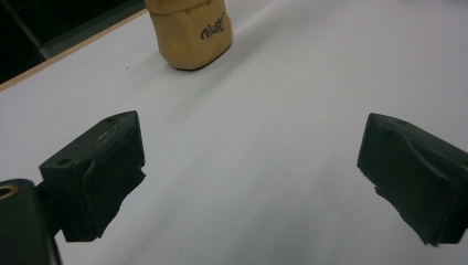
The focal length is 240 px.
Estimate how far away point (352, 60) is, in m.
0.217
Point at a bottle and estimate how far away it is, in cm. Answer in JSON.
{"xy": [190, 21], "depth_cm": 22.2}
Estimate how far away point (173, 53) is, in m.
0.244
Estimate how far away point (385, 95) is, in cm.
17.9
